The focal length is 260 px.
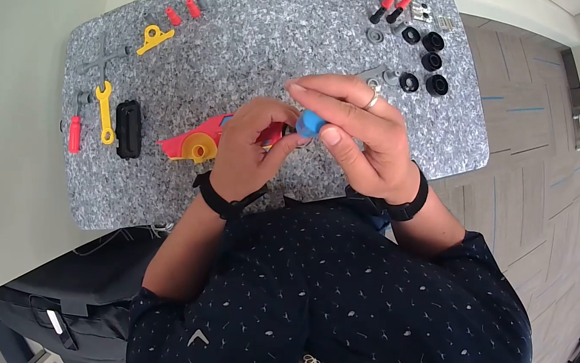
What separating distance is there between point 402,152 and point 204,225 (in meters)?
0.258

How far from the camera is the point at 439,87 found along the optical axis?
0.454 m

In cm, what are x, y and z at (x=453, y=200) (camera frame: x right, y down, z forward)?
(87.6, 11.3, 121.1)

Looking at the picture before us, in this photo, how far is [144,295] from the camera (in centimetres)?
33.0

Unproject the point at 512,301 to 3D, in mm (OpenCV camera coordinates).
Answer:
(259, 149, 199)

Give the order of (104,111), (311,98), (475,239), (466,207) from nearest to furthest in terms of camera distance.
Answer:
(311,98) < (475,239) < (104,111) < (466,207)

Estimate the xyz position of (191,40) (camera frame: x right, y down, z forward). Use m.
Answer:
(-0.197, -0.272, 0.432)

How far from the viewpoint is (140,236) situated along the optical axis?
1056mm

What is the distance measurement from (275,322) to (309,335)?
1.36 inches

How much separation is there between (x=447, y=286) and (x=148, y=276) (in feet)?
1.341

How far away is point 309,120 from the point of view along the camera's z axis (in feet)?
0.713

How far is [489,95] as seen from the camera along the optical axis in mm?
1147

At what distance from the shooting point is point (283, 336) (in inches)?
8.04

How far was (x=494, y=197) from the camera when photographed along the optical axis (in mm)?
1221

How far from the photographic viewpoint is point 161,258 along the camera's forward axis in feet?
1.120

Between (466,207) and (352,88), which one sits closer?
(352,88)

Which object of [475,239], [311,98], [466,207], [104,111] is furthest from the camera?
[466,207]

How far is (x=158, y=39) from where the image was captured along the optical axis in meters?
0.420

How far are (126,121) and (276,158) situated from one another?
343 millimetres

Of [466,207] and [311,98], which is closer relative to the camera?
[311,98]

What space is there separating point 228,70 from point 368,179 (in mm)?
350

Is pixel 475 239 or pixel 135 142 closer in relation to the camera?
pixel 475 239

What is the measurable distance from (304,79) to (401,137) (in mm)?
97
